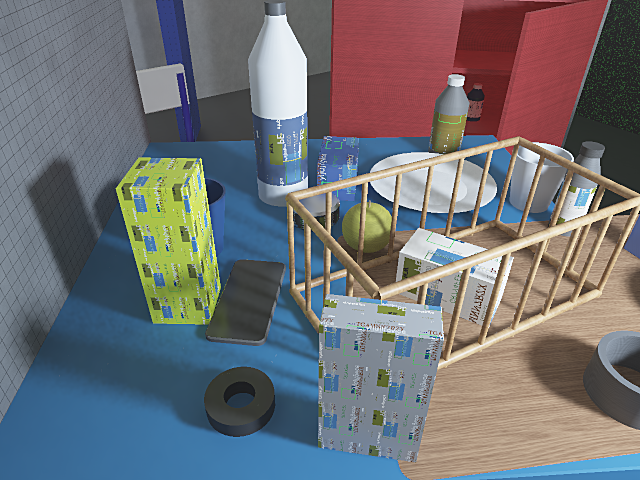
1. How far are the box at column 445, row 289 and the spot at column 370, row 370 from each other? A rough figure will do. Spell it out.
twenty-four centimetres
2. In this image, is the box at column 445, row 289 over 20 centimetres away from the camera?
yes
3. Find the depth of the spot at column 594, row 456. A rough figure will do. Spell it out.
forty-five centimetres
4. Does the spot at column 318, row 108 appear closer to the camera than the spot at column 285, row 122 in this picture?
no
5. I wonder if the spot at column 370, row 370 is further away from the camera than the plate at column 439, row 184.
no
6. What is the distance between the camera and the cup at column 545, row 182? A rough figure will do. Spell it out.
seventy-six centimetres
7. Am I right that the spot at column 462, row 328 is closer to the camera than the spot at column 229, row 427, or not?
no
